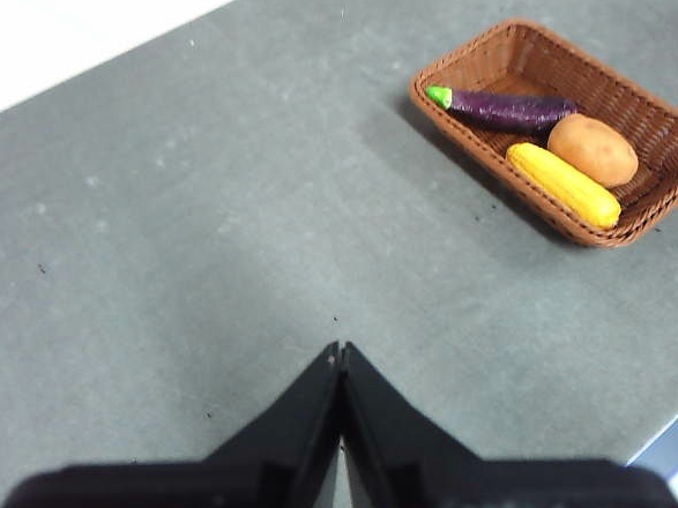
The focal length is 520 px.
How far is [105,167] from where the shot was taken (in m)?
0.65

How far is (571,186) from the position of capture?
0.51 m

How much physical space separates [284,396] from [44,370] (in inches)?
19.92

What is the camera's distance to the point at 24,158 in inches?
26.17

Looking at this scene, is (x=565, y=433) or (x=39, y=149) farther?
(x=39, y=149)

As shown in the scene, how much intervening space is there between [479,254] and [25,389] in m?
0.47

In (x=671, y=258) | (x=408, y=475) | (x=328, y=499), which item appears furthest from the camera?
(x=671, y=258)

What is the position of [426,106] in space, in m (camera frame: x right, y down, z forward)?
(0.096, -0.161, 0.574)

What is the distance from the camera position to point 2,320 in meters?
0.55

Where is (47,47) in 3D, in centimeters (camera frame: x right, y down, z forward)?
(-38.4, -27.2, 69.6)

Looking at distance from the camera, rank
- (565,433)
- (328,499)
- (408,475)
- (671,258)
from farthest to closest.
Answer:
1. (671,258)
2. (565,433)
3. (328,499)
4. (408,475)

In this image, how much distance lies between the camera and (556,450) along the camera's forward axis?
44.1 cm

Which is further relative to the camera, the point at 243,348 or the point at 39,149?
the point at 39,149

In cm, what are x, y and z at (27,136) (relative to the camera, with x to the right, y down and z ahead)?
(-40.4, -15.2, 68.4)

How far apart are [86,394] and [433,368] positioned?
0.33m

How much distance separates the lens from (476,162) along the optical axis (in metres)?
0.60

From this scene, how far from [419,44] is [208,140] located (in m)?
0.32

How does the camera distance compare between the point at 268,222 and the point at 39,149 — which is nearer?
the point at 268,222

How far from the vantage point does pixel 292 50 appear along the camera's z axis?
733mm

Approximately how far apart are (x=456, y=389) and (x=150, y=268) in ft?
1.12

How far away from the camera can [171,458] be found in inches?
18.21

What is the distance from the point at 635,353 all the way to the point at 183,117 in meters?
0.58

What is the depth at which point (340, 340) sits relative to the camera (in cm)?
50.7
